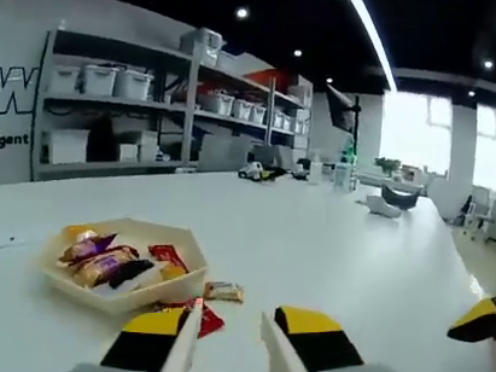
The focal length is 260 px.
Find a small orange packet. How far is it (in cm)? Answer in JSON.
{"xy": [225, 291], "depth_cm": 25.1}
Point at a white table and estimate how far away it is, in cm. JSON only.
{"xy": [348, 257], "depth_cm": 37.9}
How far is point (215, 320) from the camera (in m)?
0.201
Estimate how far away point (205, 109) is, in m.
2.905
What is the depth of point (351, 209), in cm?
76.3
